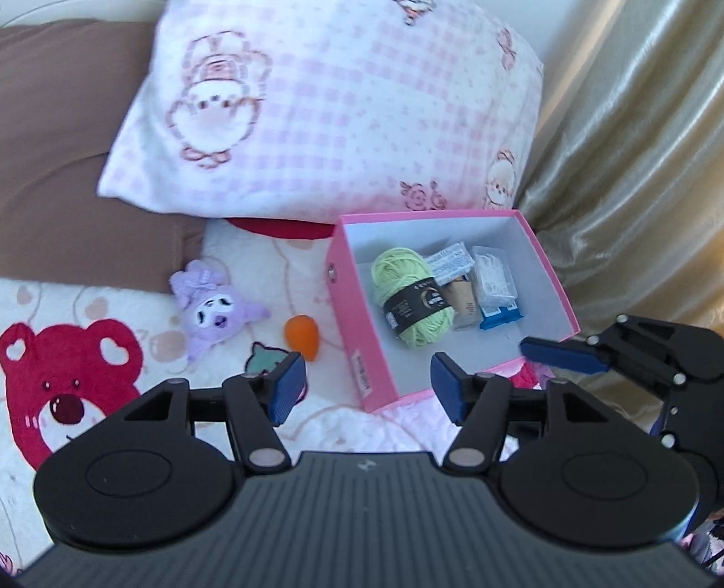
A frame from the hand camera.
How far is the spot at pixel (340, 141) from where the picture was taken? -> Approx. 394 mm
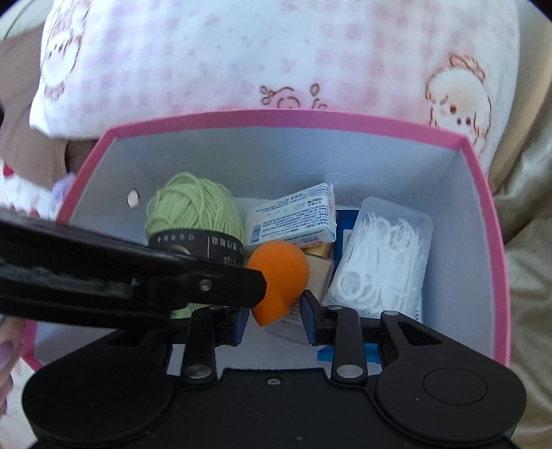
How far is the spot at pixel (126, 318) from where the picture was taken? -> Approx. 48 mm
